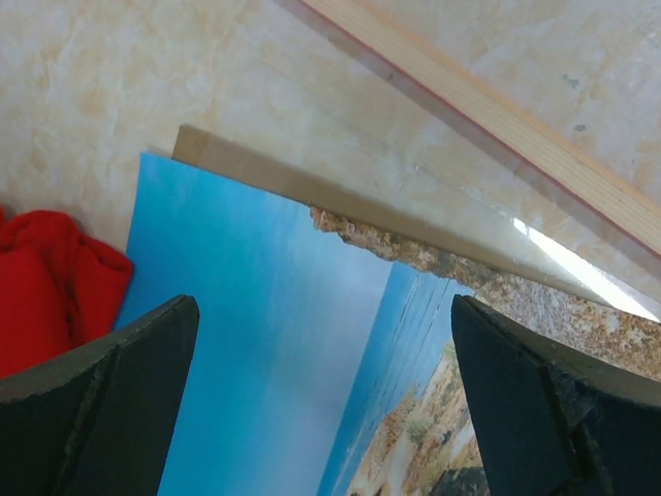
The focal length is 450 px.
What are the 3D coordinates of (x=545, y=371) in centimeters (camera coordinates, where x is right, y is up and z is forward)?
(4.2, -2.4, 8.7)

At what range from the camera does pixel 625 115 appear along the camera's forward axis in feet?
0.773

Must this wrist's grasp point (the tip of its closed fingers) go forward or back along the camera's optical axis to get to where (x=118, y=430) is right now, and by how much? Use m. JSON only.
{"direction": "back", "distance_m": 0.058}

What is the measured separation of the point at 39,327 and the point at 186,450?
0.146m

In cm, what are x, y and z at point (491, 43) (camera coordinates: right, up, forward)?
(9.0, 11.4, 25.0)

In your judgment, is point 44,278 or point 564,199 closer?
point 564,199

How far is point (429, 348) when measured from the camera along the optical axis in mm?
279

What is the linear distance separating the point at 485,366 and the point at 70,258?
30.9 centimetres

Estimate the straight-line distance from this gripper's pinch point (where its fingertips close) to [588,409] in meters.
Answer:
0.089

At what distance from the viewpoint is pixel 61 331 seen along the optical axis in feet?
0.968

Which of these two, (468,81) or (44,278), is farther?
(44,278)

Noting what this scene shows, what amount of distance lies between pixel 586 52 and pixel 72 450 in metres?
0.279

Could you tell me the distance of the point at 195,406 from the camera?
13.30 inches

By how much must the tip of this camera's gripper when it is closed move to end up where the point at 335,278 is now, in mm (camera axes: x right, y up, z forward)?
(6, 0, 142)

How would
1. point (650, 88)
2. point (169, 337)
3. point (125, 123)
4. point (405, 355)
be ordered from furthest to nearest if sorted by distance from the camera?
point (125, 123), point (405, 355), point (650, 88), point (169, 337)

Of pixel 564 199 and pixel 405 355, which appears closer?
pixel 564 199

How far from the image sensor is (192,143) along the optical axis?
0.311m

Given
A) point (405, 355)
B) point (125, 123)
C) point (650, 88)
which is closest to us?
point (650, 88)

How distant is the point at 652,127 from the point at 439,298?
5.65 inches

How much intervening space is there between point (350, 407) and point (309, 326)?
0.201 feet

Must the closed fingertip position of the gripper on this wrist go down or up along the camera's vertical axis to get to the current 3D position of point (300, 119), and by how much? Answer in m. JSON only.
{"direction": "up", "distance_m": 0.102}

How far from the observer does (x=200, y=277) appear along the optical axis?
12.63 inches

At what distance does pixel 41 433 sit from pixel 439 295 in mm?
234

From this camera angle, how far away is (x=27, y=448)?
0.208 ft

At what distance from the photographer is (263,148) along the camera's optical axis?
0.297 m

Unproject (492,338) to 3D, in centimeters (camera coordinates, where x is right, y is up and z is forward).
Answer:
(4.1, -2.3, 11.3)

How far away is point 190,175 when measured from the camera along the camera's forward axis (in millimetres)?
311
